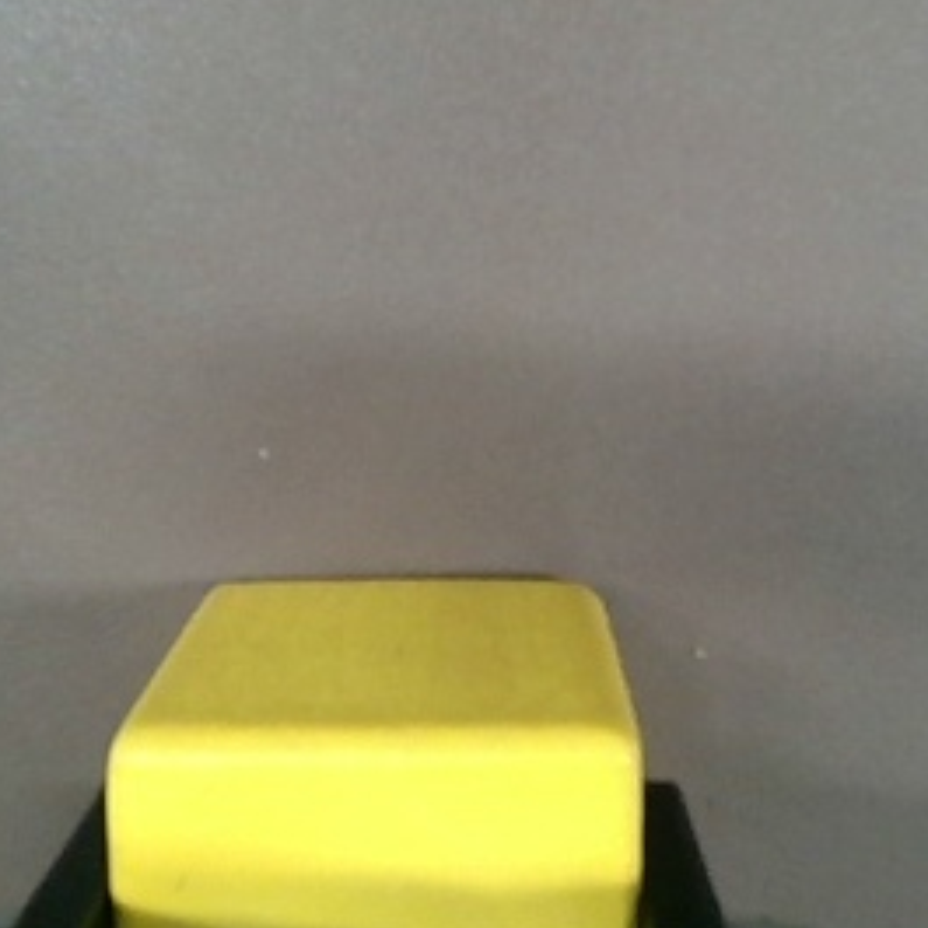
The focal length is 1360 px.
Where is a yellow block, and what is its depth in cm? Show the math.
Pixel: (369, 775)
Edge pixels: (113, 889), (635, 889)
Span in the image = 635 − 113 = 522 px
True span ≈ 4.9 cm
Distance = focal length × true span ÷ span in the image = 1360 × 4.9 ÷ 522 = 12.8 cm
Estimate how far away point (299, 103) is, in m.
0.163
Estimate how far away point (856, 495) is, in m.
0.174
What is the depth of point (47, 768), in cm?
17.4
